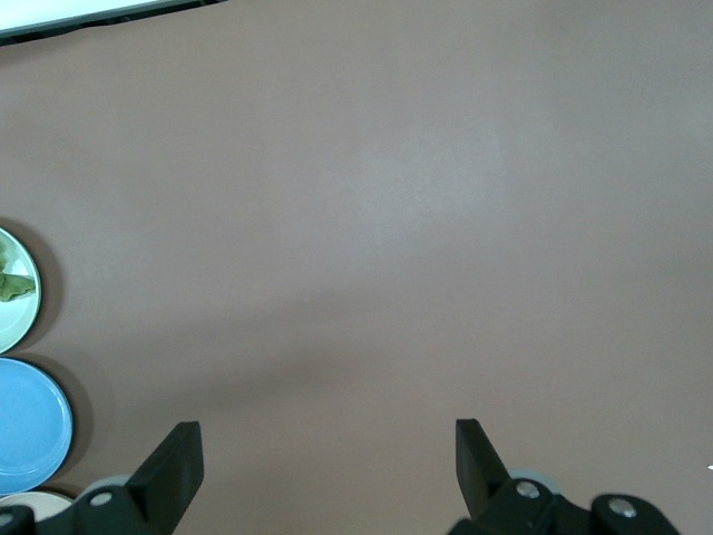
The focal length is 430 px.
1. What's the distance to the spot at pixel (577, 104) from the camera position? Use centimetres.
Its depth is about 60.6 cm.
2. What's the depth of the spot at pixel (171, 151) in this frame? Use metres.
Somewhere near 0.611 m.
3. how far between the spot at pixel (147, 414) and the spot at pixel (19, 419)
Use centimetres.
Roughly 18.2 cm in a straight line.
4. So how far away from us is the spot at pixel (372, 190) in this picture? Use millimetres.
615 mm.
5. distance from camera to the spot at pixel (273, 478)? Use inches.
Its depth is about 25.5 in.
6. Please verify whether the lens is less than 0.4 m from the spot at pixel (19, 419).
No
